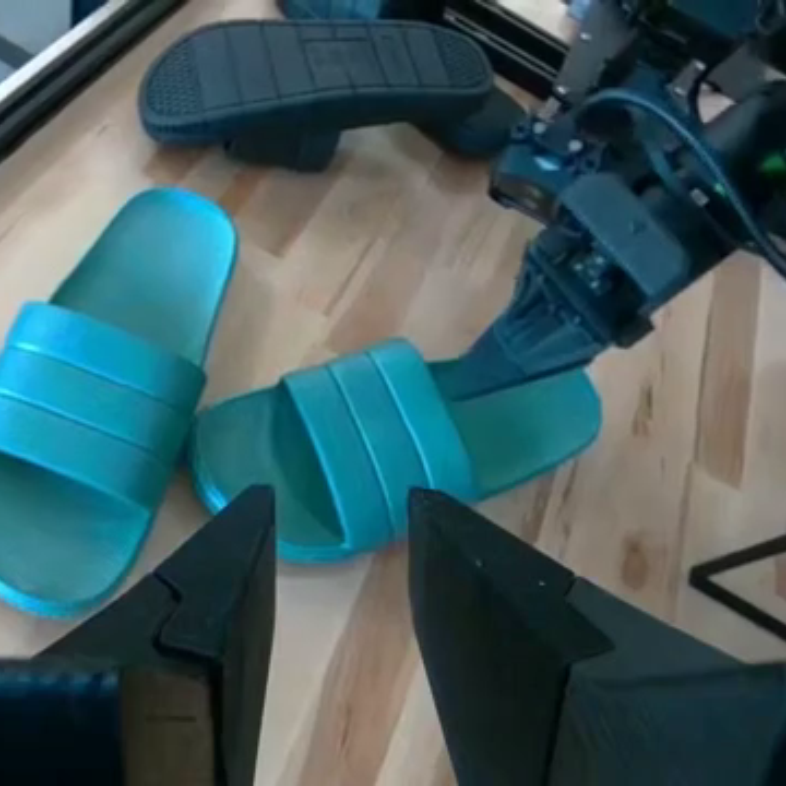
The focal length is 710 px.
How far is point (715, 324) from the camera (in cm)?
57.3
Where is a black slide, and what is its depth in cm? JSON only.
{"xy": [256, 86], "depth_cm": 46.9}
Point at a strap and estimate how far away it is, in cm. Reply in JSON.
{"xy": [383, 435], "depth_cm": 36.7}
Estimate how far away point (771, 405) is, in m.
0.545
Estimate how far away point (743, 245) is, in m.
0.309
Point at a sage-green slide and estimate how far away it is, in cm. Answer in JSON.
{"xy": [81, 411], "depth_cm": 32.5}
